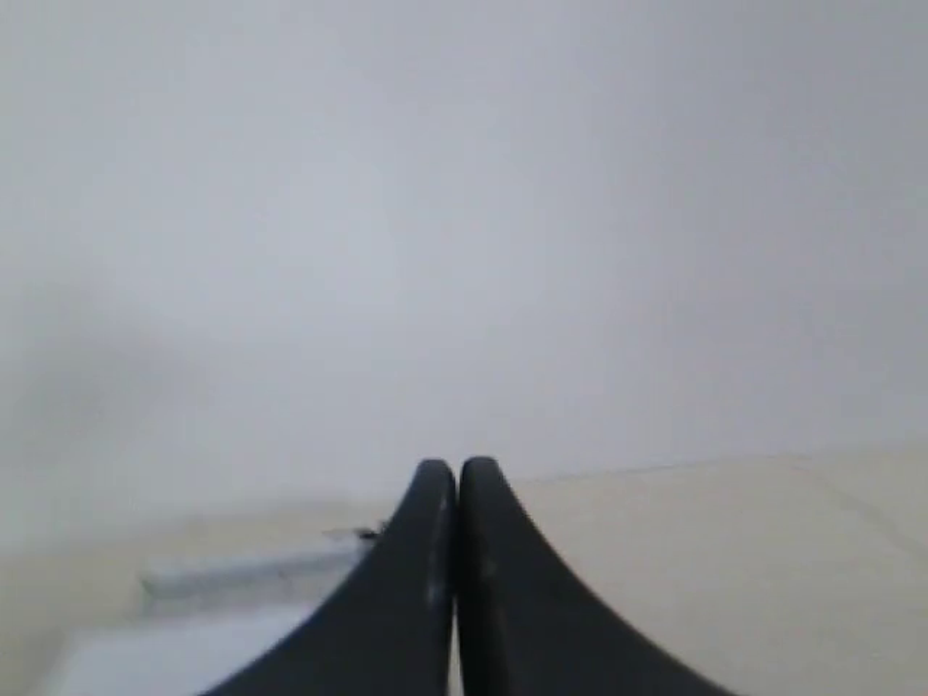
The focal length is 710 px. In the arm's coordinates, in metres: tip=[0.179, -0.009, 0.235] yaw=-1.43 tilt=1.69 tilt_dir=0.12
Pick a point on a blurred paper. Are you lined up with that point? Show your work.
Blurred paper: pixel (176, 660)
Where the gripper would land if it went straight down: below the picture
Gap right in the picture ≈ -0.206 m
Gap up in the picture ≈ 0.295 m
Picture right, in the arm's axes = (cos(yaw), sin(yaw)) = (cos(-1.43), sin(-1.43)) = (0.140, -0.990)
Picture up, in the arm's axes = (-sin(yaw), cos(yaw)) = (0.990, 0.140)
Move = gap right · picture right + gap up · picture up = -0.206 · (0.140, -0.990) + 0.295 · (0.990, 0.140) = (0.263, 0.245) m
New position = tip + move = (0.179, -0.009) + (0.263, 0.245) = (0.442, 0.236) m
Distance to move = √(0.263² + 0.245²) = 0.359 m
Lined up (within 0.02 m)? 0.359 ≥ 0.02, so no
